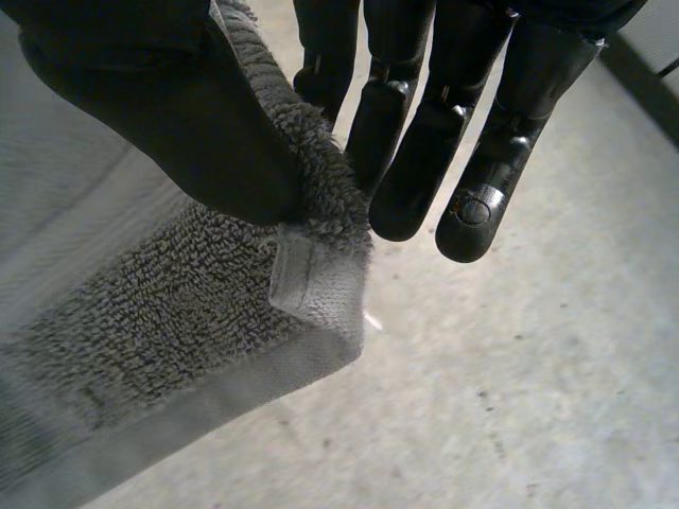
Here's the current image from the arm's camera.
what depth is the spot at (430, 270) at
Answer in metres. Depth: 0.707 m.
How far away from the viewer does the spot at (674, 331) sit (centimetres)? Somewhere near 83.9 cm.
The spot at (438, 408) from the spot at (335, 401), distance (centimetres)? 16.1 cm or so.
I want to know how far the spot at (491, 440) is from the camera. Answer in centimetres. Around 63.0 cm.
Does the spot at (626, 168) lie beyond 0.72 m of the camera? yes
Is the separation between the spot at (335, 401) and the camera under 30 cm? no
